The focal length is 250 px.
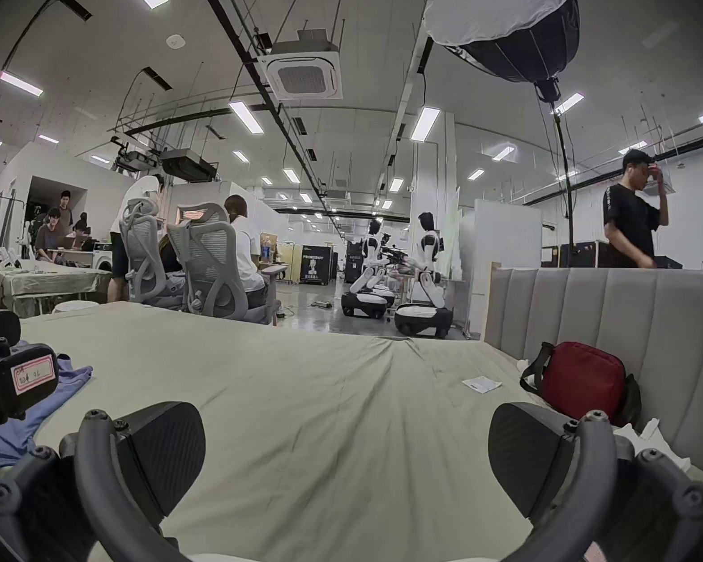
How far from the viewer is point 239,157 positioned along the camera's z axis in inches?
263.27

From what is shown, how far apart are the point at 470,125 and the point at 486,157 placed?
0.998m

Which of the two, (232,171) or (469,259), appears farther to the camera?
(232,171)

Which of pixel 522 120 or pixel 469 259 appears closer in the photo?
pixel 469 259

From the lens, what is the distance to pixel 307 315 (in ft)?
12.048

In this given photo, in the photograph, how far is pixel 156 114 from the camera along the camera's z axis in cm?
435.0

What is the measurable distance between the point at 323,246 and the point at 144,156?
19.313 ft

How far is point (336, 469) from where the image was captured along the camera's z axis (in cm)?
30.6

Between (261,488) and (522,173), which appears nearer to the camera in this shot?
(261,488)

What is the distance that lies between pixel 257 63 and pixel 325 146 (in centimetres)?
397.8

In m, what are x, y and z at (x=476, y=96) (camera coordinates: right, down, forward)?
(2.798, -4.102, 4.254)

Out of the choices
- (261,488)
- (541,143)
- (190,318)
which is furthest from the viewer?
(541,143)

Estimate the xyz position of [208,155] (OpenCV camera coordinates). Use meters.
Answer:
(-4.079, -3.593, 5.993)

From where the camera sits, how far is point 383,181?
282.64 inches

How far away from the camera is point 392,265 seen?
3978mm

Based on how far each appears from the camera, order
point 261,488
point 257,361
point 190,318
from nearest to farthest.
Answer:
point 261,488
point 257,361
point 190,318

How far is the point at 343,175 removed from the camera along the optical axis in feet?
24.700

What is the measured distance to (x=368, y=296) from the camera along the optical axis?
3893 mm

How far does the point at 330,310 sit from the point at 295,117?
16.937 feet

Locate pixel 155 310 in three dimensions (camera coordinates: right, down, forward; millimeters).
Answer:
(-986, 150, 1034)

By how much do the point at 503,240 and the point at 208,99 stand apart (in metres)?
6.323

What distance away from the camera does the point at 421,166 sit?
223.25 inches

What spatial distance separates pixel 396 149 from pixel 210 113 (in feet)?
15.290
